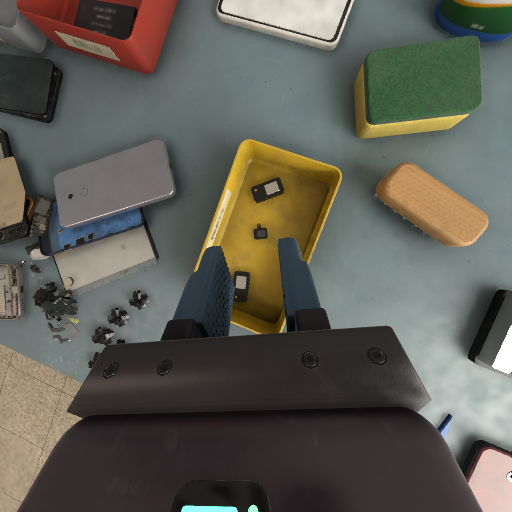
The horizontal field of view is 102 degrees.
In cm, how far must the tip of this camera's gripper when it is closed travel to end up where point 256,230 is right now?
10.0

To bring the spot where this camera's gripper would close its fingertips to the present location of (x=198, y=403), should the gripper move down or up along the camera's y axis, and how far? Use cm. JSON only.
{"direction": "down", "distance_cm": 3.2}

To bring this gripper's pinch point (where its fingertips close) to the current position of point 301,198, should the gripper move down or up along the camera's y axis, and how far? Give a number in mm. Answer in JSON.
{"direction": "up", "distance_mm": 69}

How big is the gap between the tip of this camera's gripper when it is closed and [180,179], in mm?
170

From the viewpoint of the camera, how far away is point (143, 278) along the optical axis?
0.815 feet

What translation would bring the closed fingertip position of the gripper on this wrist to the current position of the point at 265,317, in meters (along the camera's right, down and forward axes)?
(0.012, 0.063, 0.099)

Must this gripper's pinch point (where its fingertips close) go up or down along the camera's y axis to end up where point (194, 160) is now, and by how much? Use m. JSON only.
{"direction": "up", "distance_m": 0.117}

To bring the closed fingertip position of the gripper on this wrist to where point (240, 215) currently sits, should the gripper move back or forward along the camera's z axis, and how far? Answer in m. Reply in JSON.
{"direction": "forward", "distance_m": 0.100}

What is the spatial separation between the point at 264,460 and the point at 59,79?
0.412 m

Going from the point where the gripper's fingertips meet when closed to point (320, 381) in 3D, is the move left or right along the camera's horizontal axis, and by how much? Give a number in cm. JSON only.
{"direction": "right", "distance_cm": 1.8}

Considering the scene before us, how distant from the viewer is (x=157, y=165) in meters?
0.230

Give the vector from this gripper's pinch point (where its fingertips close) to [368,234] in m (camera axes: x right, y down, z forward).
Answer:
(0.122, -0.029, 0.089)

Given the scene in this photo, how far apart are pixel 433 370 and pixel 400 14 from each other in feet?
1.225

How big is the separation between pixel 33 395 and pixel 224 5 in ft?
5.820

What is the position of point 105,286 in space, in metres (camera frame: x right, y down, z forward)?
(-0.187, 0.038, 0.254)

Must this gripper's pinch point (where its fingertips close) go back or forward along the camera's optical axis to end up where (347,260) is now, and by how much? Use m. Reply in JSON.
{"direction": "forward", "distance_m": 0.092}

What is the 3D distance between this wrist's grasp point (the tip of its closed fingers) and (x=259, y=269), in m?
0.099

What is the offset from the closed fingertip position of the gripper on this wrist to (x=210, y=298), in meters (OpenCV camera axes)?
(-0.020, 0.013, -0.037)

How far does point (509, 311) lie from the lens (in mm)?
192

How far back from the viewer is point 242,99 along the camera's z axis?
232 millimetres
